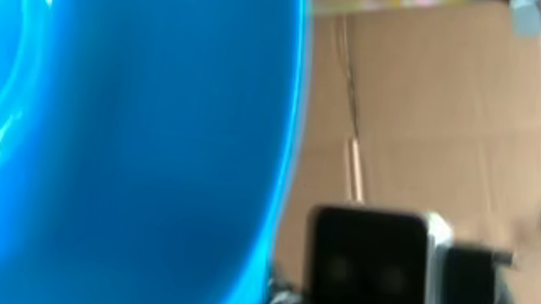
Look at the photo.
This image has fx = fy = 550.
- Give me the depth of the point at [340, 224]. Measure in inches. Leave out the unit.
= 7.3
- the depth at the point at [309, 202]? Measure in inches. Leave out the unit.
= 33.6
- From the camera's point of view, is the point at [410, 183] or the point at [459, 254] farther away?
= point at [410, 183]
- Where along the depth axis is the point at [451, 299], counting from the camera? Measure in inches. Leave out the unit.
= 6.8
- For the log: distance between the point at [309, 202] and the point at [340, 224]? Measure in inches. Leave out the unit.
= 26.4
- I want to know how far the point at [446, 150] is from the camera. Measure in inches. Leave out the unit.
= 32.7
